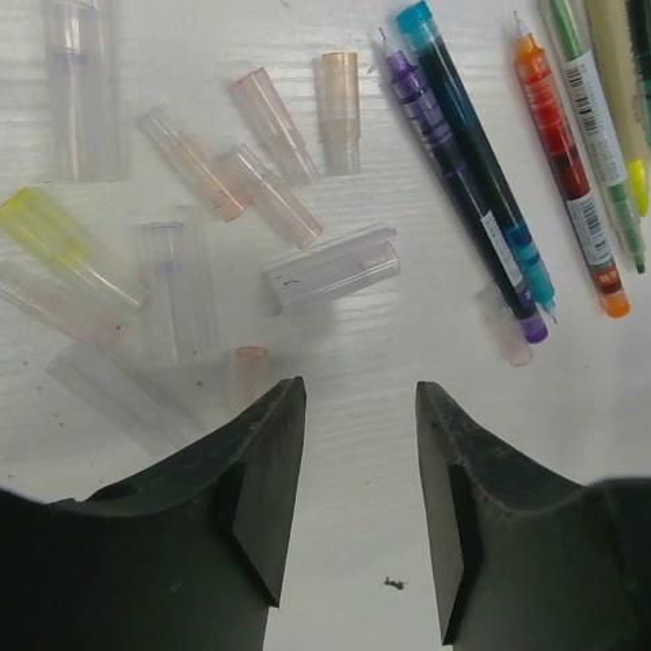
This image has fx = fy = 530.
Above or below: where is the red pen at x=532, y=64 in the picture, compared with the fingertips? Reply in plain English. The red pen at x=532, y=64 appears above the fingertips in the picture.
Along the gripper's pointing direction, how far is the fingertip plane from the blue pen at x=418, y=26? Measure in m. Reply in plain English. 0.080 m ahead.
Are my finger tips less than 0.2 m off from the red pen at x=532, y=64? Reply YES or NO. YES
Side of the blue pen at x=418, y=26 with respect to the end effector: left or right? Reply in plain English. I'd say right.
